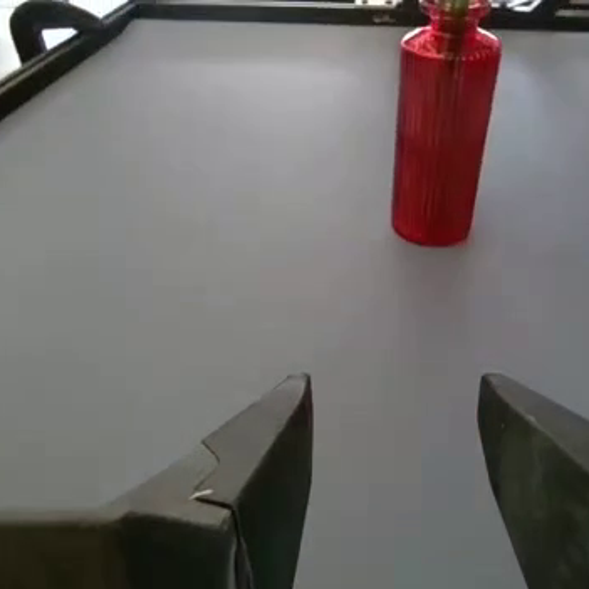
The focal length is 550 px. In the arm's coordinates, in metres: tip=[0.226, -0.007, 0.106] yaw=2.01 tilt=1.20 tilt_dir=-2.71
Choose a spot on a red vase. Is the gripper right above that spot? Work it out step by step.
Red vase: pixel (450, 52)
Where the gripper would land: below the picture
Gap right in the picture ≈ 0.040 m
Gap up in the picture ≈ 0.211 m
Picture right, in the arm's axes = (cos(yaw), sin(yaw)) = (cos(2.01), sin(2.01)) = (-0.425, 0.905)
Picture up, in the arm's axes = (-sin(yaw), cos(yaw)) = (-0.905, -0.425)
Move = gap right × picture right + gap up × picture up = 0.040 × (-0.425, 0.905) + 0.211 × (-0.905, -0.425) = (-0.208, -0.053) m
New position = tip + move = (0.226, -0.007) + (-0.208, -0.053) = (0.018, -0.060) m
Length of the move = √((-0.208)² + (-0.053)²) = 0.215 m
Lined up (within 0.02 m)? 0.215 ≥ 0.02, so no
